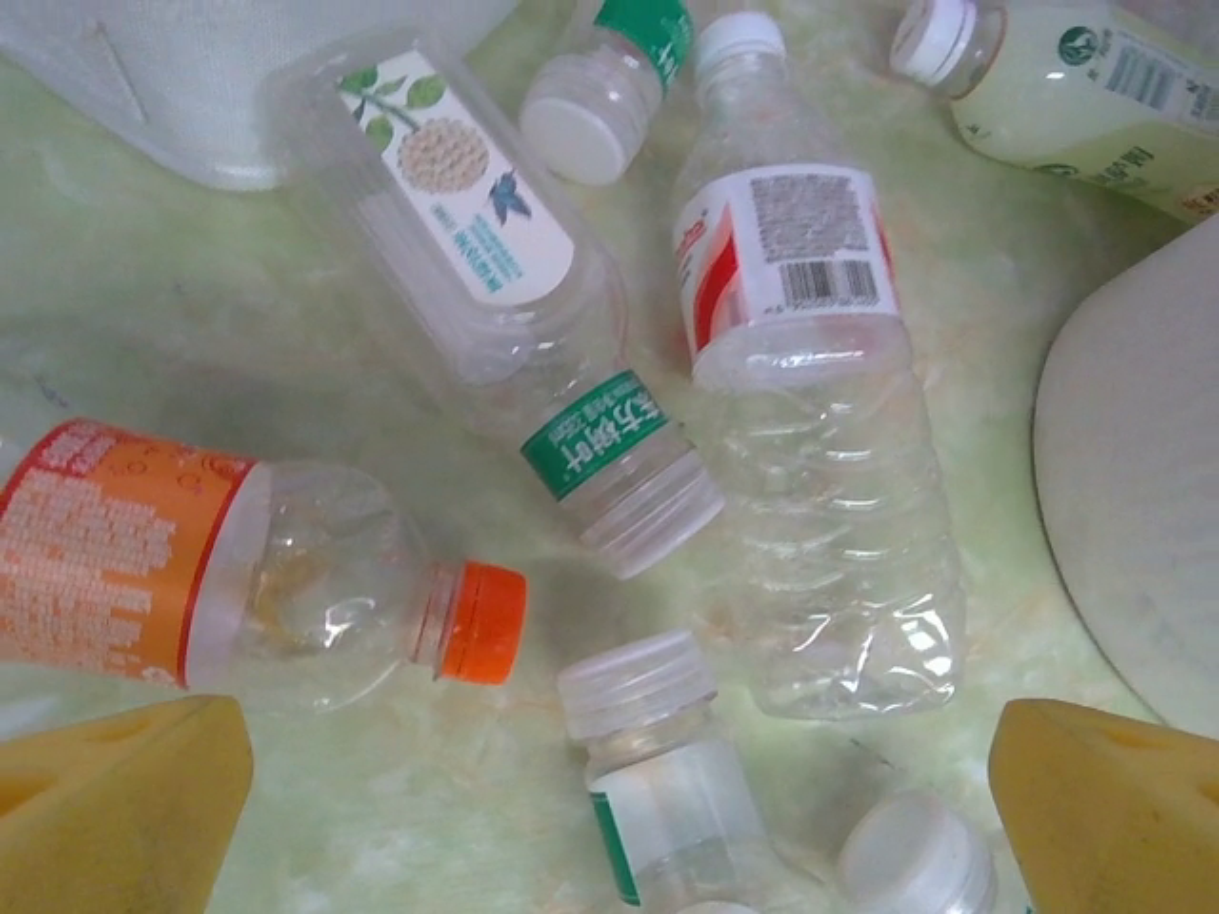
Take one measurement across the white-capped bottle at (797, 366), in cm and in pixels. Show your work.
Physical size ≈ 6.5 cm
Edge pixels: (698, 386), (909, 344)
Apparent size = sqrt((909 - 698)^2 + (386 - 344)^2) = 215 px
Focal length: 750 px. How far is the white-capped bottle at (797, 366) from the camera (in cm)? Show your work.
Depth = focal length * physical size / apparent size = 750 * 6.5 / 215 = 22.7 cm
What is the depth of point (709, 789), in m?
0.187
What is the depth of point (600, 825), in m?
0.189
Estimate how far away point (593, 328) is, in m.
0.203
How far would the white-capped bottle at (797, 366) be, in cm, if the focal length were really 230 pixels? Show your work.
Depth = focal length * physical size / apparent size = 230 * 6.5 / 215 = 7.0 cm
